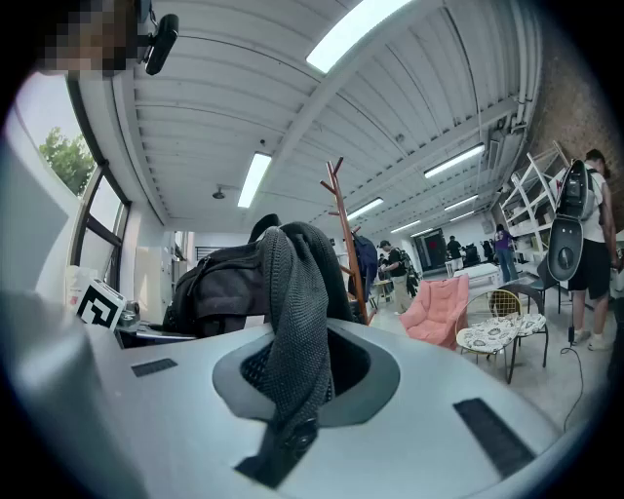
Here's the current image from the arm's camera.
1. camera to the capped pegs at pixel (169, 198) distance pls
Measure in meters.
capped pegs not found
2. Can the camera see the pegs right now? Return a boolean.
true
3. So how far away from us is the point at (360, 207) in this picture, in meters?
3.44 m
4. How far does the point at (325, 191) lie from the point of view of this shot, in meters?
2.96 m
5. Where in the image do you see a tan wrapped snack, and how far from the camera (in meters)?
no tan wrapped snack in this image
